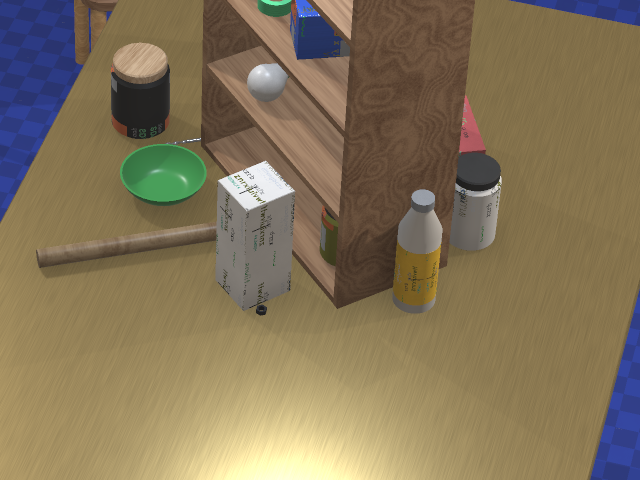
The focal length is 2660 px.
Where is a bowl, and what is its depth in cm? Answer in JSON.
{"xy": [163, 174], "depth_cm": 364.4}
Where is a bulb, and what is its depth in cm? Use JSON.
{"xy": [267, 82], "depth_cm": 349.8}
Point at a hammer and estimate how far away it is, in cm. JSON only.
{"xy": [126, 244], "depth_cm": 351.3}
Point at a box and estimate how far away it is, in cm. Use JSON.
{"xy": [254, 235], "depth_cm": 337.9}
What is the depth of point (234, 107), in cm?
366.8
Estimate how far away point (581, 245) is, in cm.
358.3
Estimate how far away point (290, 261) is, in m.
3.456
